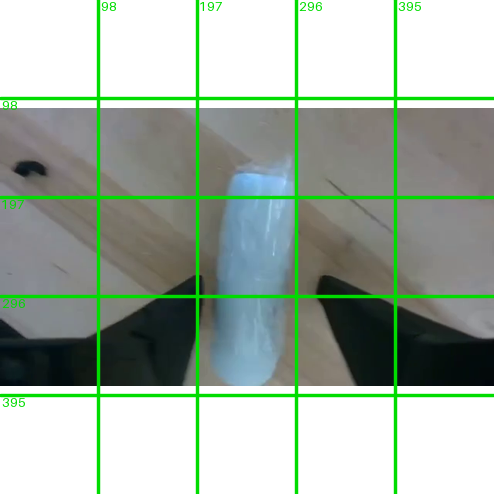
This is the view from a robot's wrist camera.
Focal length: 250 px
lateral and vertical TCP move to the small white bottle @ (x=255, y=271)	left: 0.007 meters and up: 0.017 meters
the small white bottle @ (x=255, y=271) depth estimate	0.088 meters
